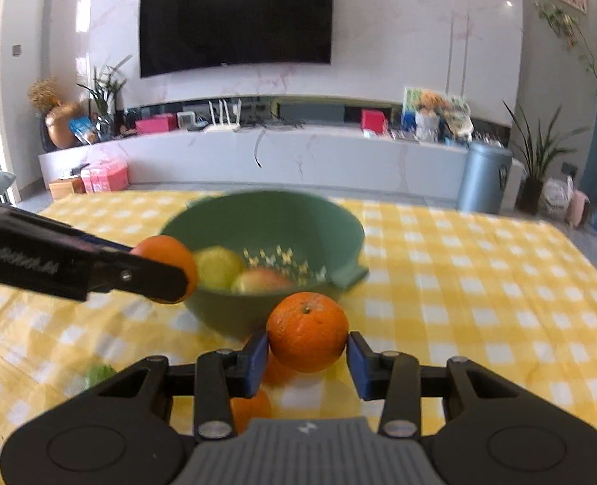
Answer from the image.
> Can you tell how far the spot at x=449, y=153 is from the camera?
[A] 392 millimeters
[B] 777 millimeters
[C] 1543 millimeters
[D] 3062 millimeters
C
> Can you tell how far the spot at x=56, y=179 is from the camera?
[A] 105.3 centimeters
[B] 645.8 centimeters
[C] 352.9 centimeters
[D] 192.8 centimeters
D
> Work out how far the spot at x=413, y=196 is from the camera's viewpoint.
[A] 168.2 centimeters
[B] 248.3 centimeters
A
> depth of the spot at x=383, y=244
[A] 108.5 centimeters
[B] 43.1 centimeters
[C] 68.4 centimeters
B
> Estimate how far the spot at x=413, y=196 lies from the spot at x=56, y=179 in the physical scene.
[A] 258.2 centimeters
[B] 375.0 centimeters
A
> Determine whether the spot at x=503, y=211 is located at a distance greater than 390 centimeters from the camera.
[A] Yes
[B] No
B
